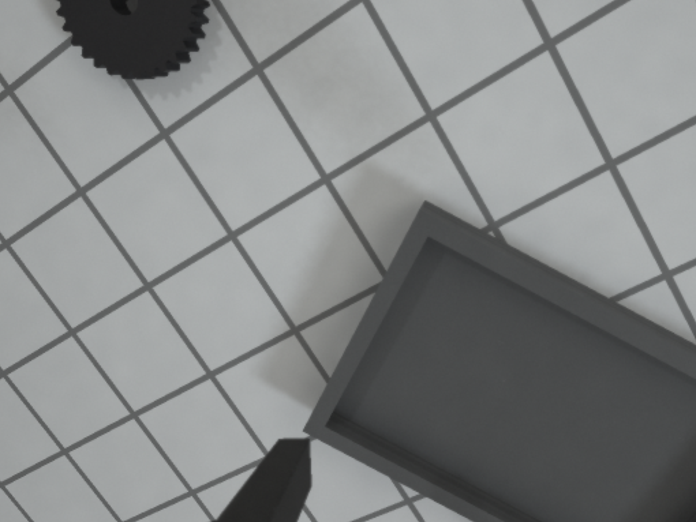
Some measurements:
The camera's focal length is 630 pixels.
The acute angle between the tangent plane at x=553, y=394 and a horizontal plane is 0 degrees.
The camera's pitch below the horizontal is 68 degrees.
